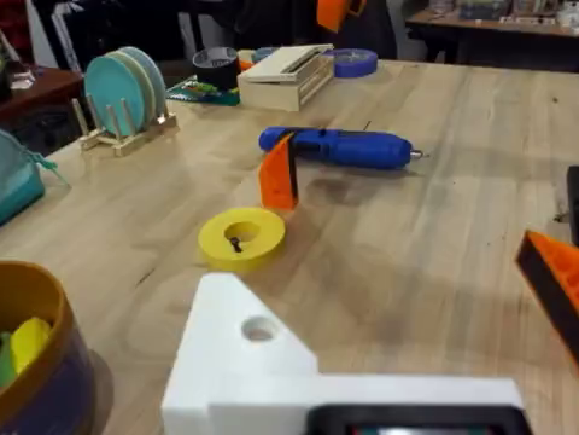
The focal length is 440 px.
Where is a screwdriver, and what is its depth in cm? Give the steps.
Position in the image: (370, 150)
Opposite edges: (259, 139), (425, 155)
Span in the image = √((425 - 259)² + (155 - 139)²) = 167 px
True span ≈ 22.5 cm
Depth = focal length · true span / span in the image = 440 · 22.5 / 167 = 59.3 cm
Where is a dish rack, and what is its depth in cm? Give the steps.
Position in the image: (123, 144)
Opposite edges: (119, 156), (125, 101)
Span in the image = √((125 - 119)² + (156 - 101)²) = 55 px
True span ≈ 8.0 cm
Depth = focal length · true span / span in the image = 440 · 8.0 / 55 = 64.0 cm
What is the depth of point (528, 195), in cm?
50.1
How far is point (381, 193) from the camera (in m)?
0.522
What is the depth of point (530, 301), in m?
0.374
